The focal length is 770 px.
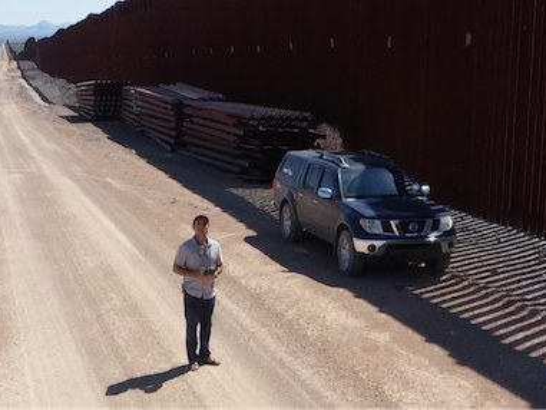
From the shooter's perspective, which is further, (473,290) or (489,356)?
(473,290)

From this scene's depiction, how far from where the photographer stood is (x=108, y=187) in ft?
61.6

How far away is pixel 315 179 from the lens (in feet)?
40.0

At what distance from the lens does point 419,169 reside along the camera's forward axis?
52.7 ft

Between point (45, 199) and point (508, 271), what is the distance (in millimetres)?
10278

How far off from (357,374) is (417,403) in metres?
0.79

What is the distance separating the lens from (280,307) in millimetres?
9493

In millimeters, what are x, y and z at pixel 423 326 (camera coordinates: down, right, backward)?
(1391, 1731, -8834)

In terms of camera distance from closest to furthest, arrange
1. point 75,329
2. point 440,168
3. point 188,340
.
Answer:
1. point 188,340
2. point 75,329
3. point 440,168

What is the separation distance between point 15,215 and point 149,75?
89.6 feet

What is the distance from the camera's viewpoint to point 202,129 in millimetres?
23671

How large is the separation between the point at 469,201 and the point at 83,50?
60712 millimetres

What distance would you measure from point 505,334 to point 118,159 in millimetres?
17218

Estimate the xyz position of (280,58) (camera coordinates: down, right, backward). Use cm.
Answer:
(-439, 22, -2311)

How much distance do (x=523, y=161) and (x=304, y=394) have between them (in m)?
7.18

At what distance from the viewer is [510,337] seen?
8429mm

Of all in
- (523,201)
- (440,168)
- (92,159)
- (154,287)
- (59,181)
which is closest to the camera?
(154,287)

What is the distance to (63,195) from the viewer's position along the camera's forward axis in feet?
57.3

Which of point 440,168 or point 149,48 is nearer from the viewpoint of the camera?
point 440,168

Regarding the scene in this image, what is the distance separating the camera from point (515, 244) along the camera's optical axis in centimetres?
1237

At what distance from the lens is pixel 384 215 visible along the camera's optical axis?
10558 millimetres

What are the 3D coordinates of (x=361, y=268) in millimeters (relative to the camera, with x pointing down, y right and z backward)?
(887, 1239, -10722)
